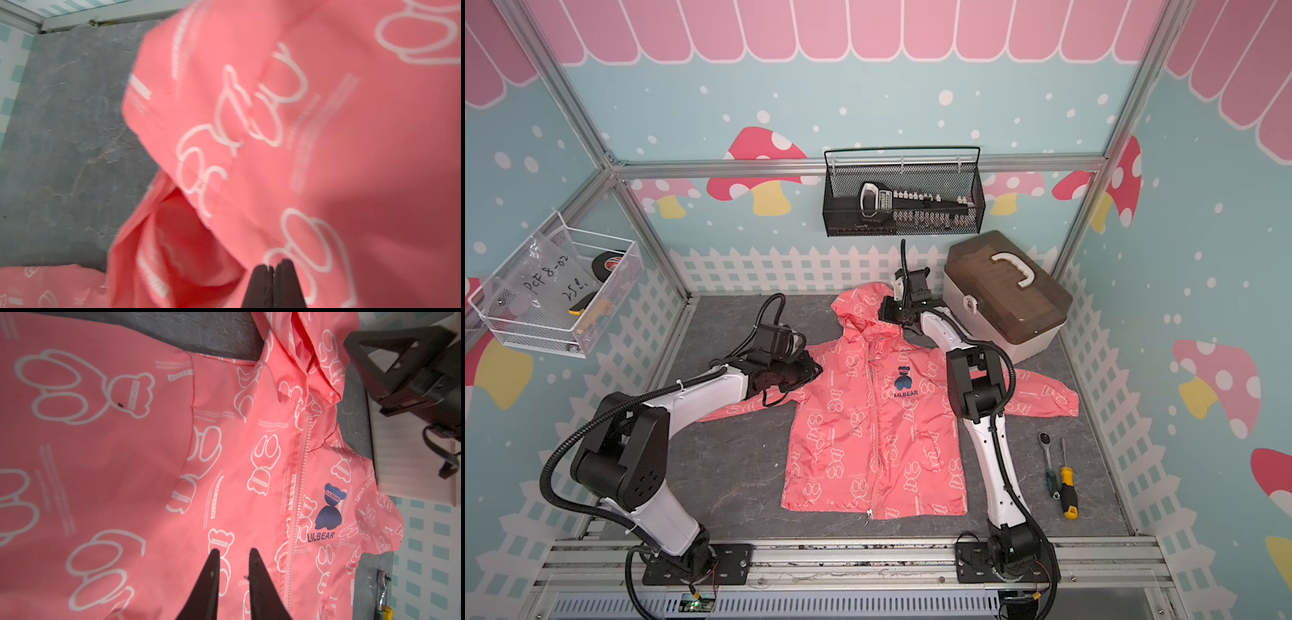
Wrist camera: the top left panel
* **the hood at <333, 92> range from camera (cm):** 10.4
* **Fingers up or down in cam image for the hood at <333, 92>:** up
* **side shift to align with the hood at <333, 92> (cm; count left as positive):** -2.2
